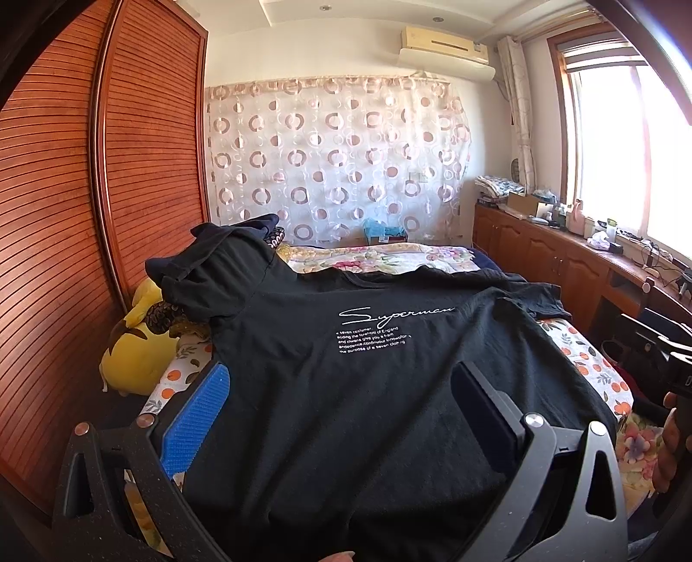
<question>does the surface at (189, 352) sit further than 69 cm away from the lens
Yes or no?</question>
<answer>no</answer>
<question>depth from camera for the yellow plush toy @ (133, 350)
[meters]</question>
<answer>0.447 m</answer>
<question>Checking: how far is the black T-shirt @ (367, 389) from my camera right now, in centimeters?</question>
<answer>27.2 cm</answer>
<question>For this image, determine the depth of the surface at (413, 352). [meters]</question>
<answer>0.323 m</answer>
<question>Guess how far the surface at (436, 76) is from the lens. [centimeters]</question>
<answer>155.2 cm</answer>
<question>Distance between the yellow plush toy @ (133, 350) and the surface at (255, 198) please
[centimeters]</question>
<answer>178.1 cm</answer>
